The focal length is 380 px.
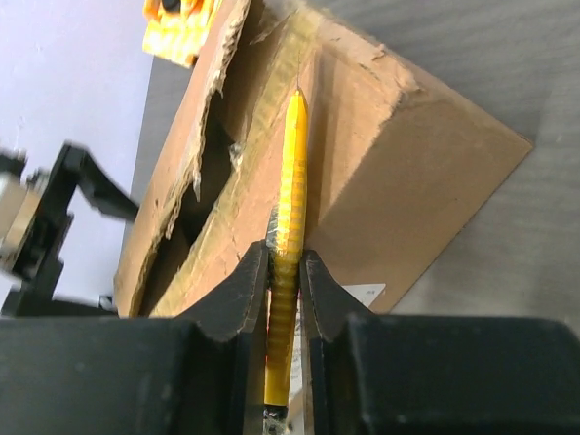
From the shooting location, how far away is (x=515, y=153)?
17.7 cm

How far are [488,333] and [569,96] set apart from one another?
0.624 ft

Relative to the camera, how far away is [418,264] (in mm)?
208

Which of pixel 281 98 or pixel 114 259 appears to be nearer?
pixel 281 98

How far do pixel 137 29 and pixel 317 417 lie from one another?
78.5 centimetres

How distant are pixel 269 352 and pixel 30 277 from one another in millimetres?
275

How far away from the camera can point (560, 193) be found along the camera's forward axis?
17.2cm

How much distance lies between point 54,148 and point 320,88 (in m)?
0.653

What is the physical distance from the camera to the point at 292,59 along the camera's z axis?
0.164m

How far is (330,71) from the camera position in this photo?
0.143m

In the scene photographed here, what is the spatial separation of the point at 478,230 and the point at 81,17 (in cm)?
71.7

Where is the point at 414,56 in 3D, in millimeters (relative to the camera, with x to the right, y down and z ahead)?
(80, -103, 241)

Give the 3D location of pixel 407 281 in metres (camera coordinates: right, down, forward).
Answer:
(0.067, 0.036, 0.216)

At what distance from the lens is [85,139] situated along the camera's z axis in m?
0.672

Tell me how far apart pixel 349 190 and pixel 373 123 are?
0.081 feet

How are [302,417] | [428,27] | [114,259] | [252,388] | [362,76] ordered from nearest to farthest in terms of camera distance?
[252,388] < [362,76] < [428,27] < [302,417] < [114,259]

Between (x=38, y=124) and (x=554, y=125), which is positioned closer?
(x=554, y=125)

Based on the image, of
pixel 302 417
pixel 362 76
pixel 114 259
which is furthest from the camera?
pixel 114 259

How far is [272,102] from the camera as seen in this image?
0.571 ft

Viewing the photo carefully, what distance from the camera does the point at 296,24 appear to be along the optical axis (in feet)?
0.542

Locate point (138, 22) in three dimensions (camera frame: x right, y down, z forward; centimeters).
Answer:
(-27.7, -35.6, 69.0)

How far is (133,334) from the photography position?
0.110 ft
